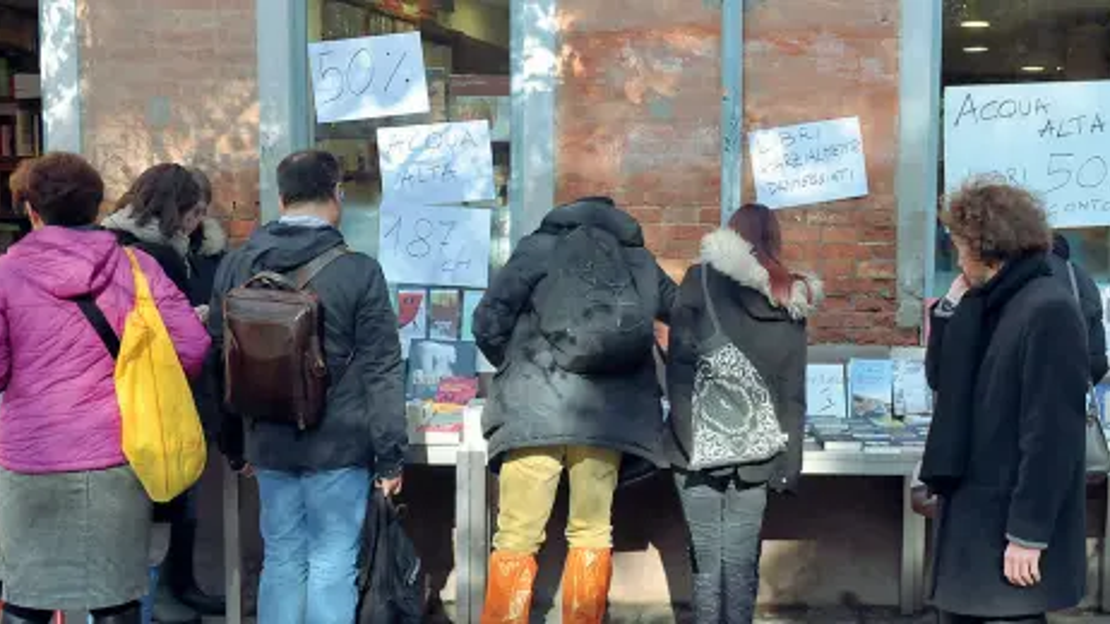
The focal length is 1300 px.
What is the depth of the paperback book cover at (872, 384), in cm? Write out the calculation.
Edges: (870, 359), (870, 418)
True span ~ 25.1 cm
Apparent span = 418 - 359 = 59 px
Distance = focal length * true span / apparent span = 1300 * 25.1 / 59 = 553.1 cm
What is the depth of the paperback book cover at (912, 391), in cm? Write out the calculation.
Edges: (909, 360), (909, 416)
True span ~ 24.0 cm
Apparent span = 416 - 360 = 56 px
Distance = focal length * true span / apparent span = 1300 * 24.0 / 56 = 557.1 cm
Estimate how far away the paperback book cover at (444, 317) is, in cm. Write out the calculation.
Edges: (444, 288), (444, 340)
True span ~ 23.1 cm
Apparent span = 340 - 288 = 52 px
Distance = focal length * true span / apparent span = 1300 * 23.1 / 52 = 577.5 cm
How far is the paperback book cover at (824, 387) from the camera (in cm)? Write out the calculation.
Edges: (826, 363), (826, 416)
True span ~ 22.7 cm
Apparent span = 416 - 363 = 53 px
Distance = focal length * true span / apparent span = 1300 * 22.7 / 53 = 556.8 cm
